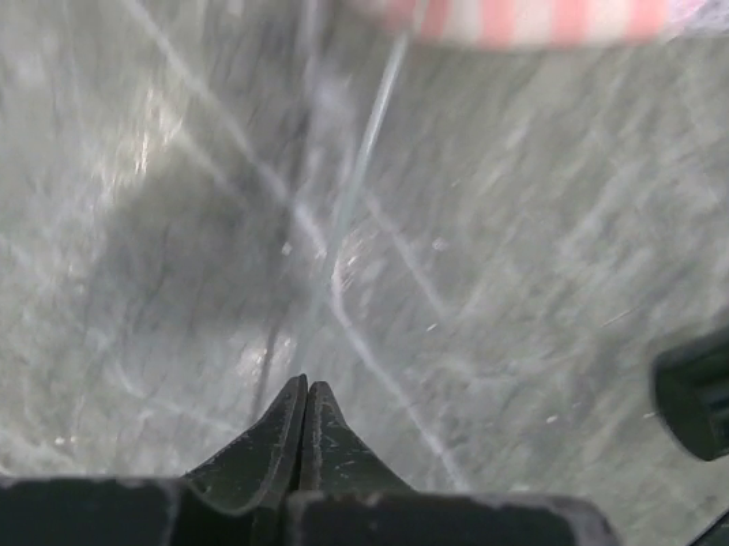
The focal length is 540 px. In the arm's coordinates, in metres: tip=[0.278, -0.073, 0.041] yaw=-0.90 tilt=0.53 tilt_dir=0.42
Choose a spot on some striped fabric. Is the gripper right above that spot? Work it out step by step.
Striped fabric: pixel (477, 23)
Where the gripper would land: (301, 345)
Gap right in the image ~ 0.039 m
Gap up in the image ~ 0.091 m
Image right, in the arm's axes = (cos(yaw), sin(yaw)) = (cos(-0.90), sin(-0.90)) = (0.622, -0.783)
Image up, in the arm's axes = (-sin(yaw), cos(yaw)) = (0.783, 0.622)
Move = gap right * image right + gap up * image up = 0.039 * (0.622, -0.783) + 0.091 * (0.783, 0.622) = (0.096, 0.026) m
Goal = tip + move = (0.278, -0.073) + (0.096, 0.026) = (0.374, -0.047) m
Distance to move = sqrt(0.096**2 + 0.026**2) = 0.099 m
Lined up (within 0.02 m)? 0.099 >= 0.02, so no
